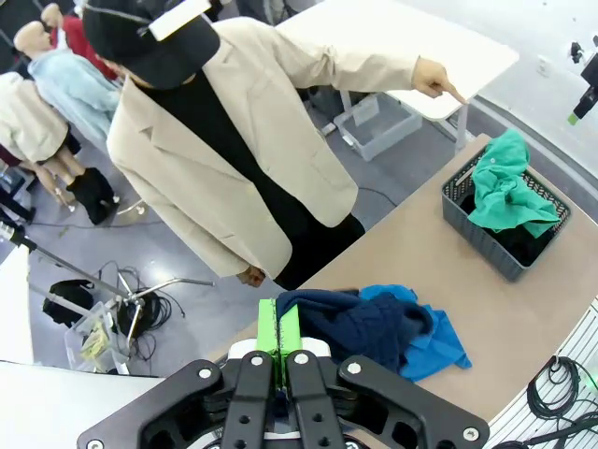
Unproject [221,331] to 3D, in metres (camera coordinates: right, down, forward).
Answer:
(-0.451, 0.618, 1.908)

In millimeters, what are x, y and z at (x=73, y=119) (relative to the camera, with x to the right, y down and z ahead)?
(-1179, -564, 1439)

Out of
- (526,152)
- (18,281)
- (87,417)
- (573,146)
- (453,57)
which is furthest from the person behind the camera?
(573,146)

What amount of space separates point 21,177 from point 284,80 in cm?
462.2

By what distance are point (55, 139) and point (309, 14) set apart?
206.1 centimetres

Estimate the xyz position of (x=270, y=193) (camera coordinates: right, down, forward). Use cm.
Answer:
(-6.6, -8.0, 80.2)

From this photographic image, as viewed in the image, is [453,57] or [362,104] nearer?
[453,57]

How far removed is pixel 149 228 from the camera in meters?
2.515

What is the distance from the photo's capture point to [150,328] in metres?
2.086

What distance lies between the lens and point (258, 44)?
2.100 feet

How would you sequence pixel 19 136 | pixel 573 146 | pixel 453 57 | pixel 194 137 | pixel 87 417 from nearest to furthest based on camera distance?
1. pixel 194 137
2. pixel 87 417
3. pixel 453 57
4. pixel 573 146
5. pixel 19 136

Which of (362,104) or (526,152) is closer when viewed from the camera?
(526,152)

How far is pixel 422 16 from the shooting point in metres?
1.355

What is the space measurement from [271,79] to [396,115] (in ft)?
5.654

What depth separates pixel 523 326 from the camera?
0.666 metres

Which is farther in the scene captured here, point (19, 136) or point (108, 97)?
point (19, 136)

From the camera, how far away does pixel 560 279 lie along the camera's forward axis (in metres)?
0.677

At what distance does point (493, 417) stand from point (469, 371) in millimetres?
133

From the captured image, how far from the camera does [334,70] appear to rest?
0.770 m

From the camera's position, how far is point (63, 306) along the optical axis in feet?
6.466

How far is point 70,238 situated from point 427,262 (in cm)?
332.4

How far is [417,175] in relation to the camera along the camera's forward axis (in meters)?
2.002

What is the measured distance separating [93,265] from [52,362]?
3.183ft
